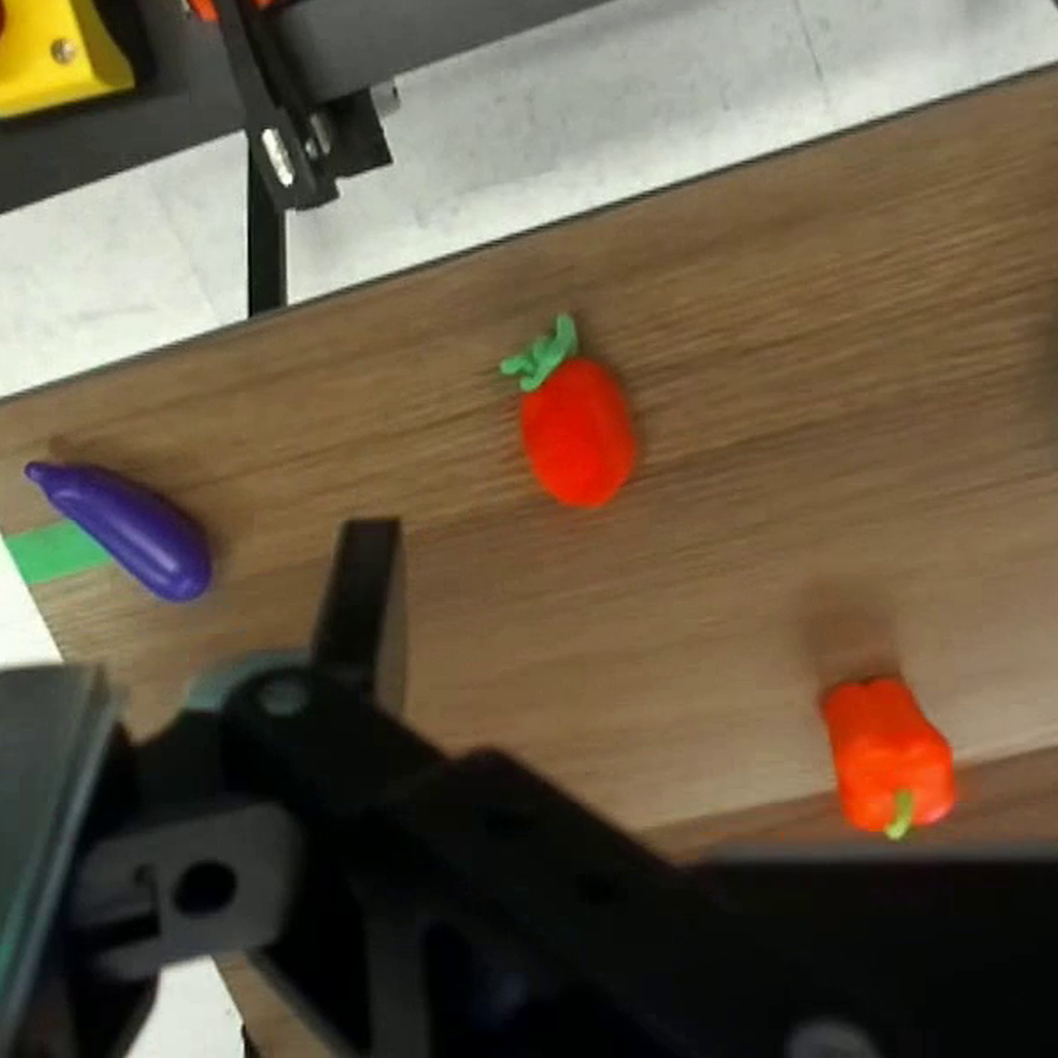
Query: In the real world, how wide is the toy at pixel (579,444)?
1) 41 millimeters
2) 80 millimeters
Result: 1)
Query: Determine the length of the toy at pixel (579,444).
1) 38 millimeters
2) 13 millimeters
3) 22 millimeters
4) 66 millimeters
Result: 4)
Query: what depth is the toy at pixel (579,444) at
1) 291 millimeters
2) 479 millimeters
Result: 2)
